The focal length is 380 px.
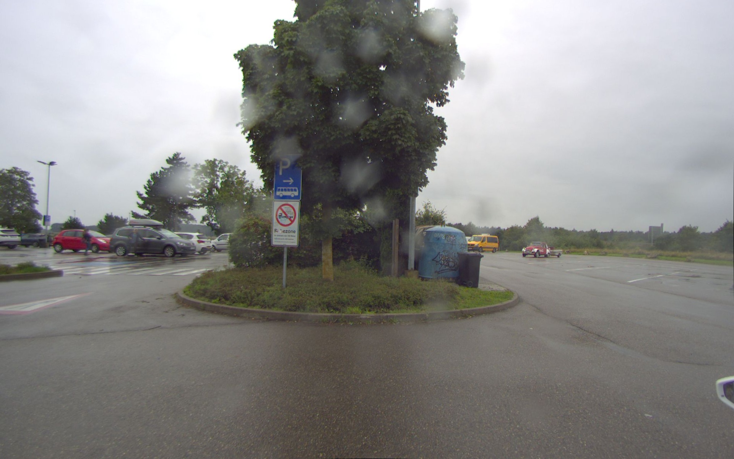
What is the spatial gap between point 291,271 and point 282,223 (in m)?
2.36

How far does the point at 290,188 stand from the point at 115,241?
19.9 meters

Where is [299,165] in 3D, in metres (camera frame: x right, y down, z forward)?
(-1.44, -1.30, 7.65)

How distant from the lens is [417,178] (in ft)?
26.1

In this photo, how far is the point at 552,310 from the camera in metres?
7.90

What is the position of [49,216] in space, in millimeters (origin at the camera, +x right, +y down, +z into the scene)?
(-33683, -1621, 39574)

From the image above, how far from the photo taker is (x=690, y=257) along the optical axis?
3989cm

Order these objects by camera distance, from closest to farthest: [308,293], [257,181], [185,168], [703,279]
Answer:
[308,293]
[257,181]
[703,279]
[185,168]

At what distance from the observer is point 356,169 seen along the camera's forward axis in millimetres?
7993

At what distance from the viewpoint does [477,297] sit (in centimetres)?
837

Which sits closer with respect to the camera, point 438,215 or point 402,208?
point 402,208

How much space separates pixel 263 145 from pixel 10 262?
11108 millimetres

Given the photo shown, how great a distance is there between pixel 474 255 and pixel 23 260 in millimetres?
14350

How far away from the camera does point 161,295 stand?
26.8 feet

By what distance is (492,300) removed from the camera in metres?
7.96

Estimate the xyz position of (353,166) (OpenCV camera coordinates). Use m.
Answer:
(-0.39, -1.51, 9.04)

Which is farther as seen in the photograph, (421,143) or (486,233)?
(486,233)

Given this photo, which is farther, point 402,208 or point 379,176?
point 402,208

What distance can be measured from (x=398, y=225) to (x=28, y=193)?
236ft

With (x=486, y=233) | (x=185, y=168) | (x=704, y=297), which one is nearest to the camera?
(x=704, y=297)

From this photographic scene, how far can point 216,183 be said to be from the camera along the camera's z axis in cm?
6905

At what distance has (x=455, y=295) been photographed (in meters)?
8.31

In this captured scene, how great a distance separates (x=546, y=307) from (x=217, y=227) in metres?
66.2
